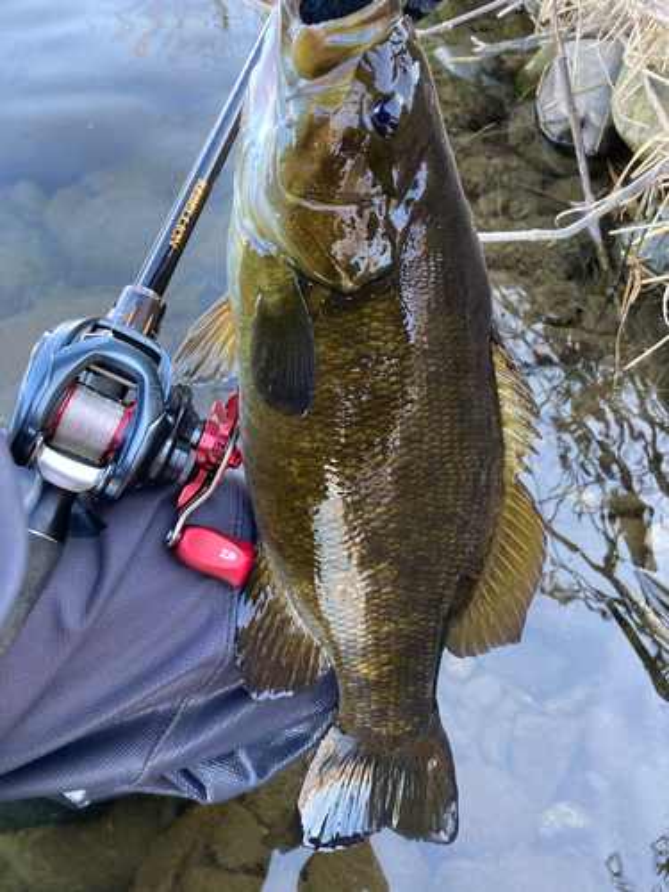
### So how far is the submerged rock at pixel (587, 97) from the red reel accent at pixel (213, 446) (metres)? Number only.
0.507

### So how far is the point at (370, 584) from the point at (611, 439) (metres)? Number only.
0.235

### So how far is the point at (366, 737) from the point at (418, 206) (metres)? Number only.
0.190

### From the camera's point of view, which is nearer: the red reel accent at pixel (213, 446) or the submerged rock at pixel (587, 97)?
red reel accent

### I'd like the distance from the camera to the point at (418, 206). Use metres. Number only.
0.262

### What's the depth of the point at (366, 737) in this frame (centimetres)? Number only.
33.3

